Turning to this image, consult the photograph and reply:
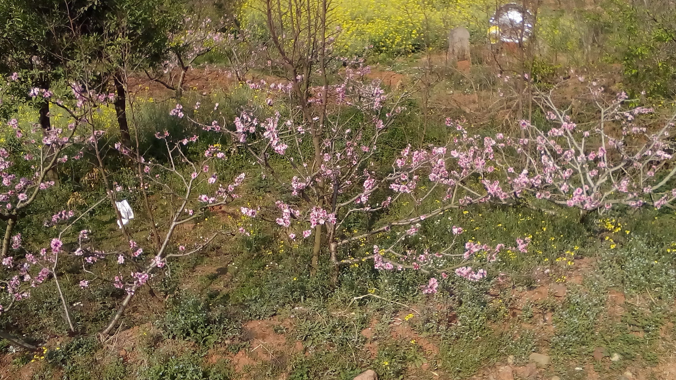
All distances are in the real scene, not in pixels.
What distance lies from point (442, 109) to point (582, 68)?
7.86 ft

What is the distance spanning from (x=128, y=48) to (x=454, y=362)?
422 cm

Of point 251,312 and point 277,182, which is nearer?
point 251,312

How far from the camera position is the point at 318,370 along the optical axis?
418cm

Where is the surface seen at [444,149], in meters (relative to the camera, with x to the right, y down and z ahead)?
(0.96, -0.37, 5.16)

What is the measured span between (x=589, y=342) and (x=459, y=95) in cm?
510

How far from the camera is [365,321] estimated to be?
179 inches

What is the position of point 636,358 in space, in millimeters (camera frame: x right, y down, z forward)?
(2234, 1261, 4286)

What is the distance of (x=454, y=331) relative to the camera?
4.44 metres

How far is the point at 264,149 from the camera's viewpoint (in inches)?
178

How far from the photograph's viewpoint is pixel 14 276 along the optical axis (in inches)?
192

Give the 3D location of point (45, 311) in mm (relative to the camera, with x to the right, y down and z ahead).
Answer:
(-2361, 986, 4667)

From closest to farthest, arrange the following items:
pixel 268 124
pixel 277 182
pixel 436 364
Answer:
pixel 436 364 → pixel 268 124 → pixel 277 182

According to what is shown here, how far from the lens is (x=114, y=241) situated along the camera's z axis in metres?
5.64

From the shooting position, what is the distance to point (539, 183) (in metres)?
5.06

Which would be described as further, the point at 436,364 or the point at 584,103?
the point at 584,103

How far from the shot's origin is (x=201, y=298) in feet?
15.8

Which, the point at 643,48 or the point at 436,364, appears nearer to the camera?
the point at 436,364

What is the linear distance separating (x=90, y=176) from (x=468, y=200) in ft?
13.9

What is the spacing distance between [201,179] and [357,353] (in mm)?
3253

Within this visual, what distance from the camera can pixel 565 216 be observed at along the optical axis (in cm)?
568

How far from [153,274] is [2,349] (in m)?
1.20

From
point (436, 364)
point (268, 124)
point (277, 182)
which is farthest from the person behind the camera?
point (277, 182)
